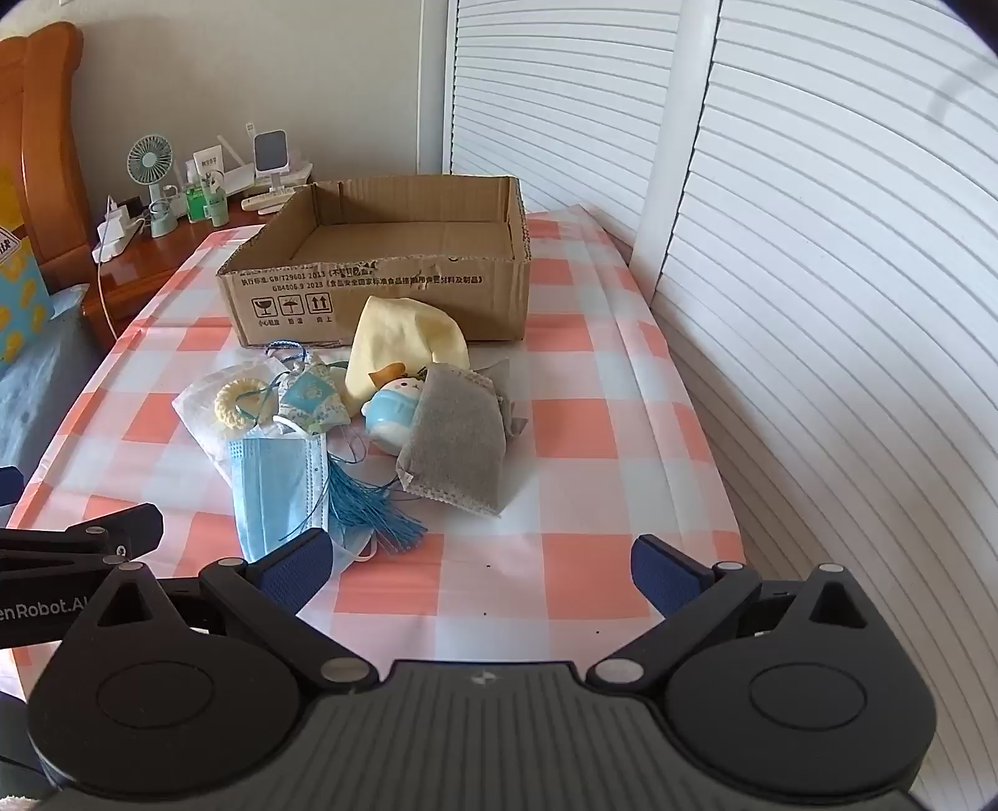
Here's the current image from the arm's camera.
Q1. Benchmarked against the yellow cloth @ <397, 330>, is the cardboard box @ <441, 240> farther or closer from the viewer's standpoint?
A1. Farther

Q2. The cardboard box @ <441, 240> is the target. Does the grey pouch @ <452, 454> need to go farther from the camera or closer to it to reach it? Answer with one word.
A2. Farther

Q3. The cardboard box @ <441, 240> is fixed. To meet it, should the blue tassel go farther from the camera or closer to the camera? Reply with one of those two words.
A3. Farther

